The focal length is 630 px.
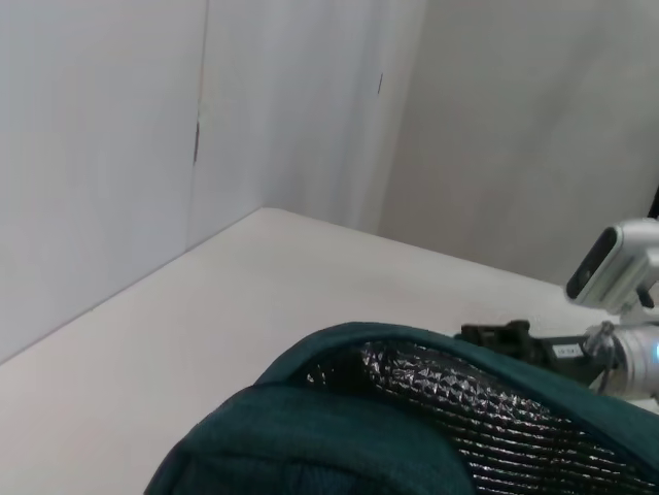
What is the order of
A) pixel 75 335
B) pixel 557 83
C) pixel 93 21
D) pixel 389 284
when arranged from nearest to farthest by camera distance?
pixel 93 21
pixel 75 335
pixel 389 284
pixel 557 83

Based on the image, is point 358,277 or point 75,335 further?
point 358,277

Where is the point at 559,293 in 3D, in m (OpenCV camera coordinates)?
(0.315, 0.057, 0.841)

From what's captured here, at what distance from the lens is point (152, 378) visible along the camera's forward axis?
0.507 m

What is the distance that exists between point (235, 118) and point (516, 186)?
1.221 m

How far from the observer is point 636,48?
157.6cm

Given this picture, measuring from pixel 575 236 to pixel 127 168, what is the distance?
1504 mm

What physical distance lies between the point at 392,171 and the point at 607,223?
60.6 cm

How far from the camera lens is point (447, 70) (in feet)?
5.652

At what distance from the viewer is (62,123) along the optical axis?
46.5 cm

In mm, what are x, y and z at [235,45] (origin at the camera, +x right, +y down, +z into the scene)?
(-95, -222, 685)

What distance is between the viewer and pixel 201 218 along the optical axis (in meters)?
0.730

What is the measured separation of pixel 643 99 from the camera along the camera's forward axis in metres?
1.610

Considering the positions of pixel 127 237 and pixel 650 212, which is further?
pixel 650 212

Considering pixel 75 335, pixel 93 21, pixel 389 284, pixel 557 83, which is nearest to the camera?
pixel 93 21

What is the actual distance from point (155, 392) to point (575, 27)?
150.4 cm

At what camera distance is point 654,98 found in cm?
160.3

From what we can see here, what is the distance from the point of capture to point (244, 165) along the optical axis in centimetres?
80.2

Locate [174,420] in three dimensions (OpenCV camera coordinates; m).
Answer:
(-0.110, 0.125, 0.466)

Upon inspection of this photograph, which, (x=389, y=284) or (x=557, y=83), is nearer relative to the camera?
(x=389, y=284)

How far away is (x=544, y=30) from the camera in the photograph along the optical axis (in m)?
1.621

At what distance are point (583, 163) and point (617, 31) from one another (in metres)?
0.337

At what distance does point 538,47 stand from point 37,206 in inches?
58.43
